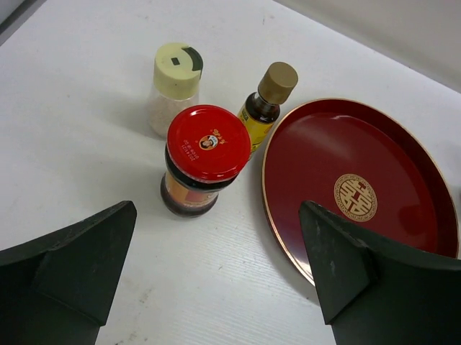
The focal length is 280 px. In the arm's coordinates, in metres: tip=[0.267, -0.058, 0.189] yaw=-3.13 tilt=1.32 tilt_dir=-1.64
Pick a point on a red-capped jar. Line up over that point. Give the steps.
Red-capped jar: at (207, 144)
Going straight down, the gripper lands at: (174, 256)
Error right in the image ≈ 0.005 m
Error up in the image ≈ 0.065 m
Image right, in the arm's axes = (cos(yaw), sin(yaw)) = (cos(-3.13), sin(-3.13)) = (-1.000, -0.012)
Image up, in the arm's axes = (-sin(yaw), cos(yaw)) = (0.012, -1.000)
Move = error right × image right + error up × image up = 0.005 × (-1.000, -0.012) + 0.065 × (0.012, -1.000) = (-0.004, -0.065) m
Target = tip + move = (0.267, -0.058) + (-0.004, -0.065) = (0.263, -0.123) m
Distance to move = √((-0.004)² + (-0.065)²) = 0.065 m
Lined up before moving (within 0.02 m)? 0.065 ≥ 0.02, so no
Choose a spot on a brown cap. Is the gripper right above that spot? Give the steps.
Brown cap: at (279, 82)
Going straight down, the gripper lands at: (174, 256)
Error right in the image ≈ 0.060 m
Error up in the image ≈ 0.122 m
Image right, in the arm's axes = (cos(yaw), sin(yaw)) = (cos(-3.13), sin(-3.13)) = (-1.000, -0.012)
Image up, in the arm's axes = (-sin(yaw), cos(yaw)) = (0.012, -1.000)
Move = error right × image right + error up × image up = 0.060 × (-1.000, -0.012) + 0.122 × (0.012, -1.000) = (-0.059, -0.123) m
Target = tip + move = (0.267, -0.058) + (-0.059, -0.123) = (0.208, -0.181) m
Distance to move = √((-0.059)² + (-0.123)²) = 0.136 m
Lined up (within 0.02 m)? 0.136 ≥ 0.02, so no
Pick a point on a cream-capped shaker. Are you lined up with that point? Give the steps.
Cream-capped shaker: at (176, 80)
Going straight down, the gripper lands at: (174, 256)
Error right in the image ≈ -0.021 m
Error up in the image ≈ 0.146 m
Image right, in the arm's axes = (cos(yaw), sin(yaw)) = (cos(-3.13), sin(-3.13)) = (-1.000, -0.012)
Image up, in the arm's axes = (-sin(yaw), cos(yaw)) = (0.012, -1.000)
Move = error right × image right + error up × image up = -0.021 × (-1.000, -0.012) + 0.146 × (0.012, -1.000) = (0.023, -0.146) m
Target = tip + move = (0.267, -0.058) + (0.023, -0.146) = (0.290, -0.204) m
Distance to move = √(0.023² + (-0.146)²) = 0.148 m
Lined up (within 0.02 m)? 0.148 ≥ 0.02, so no
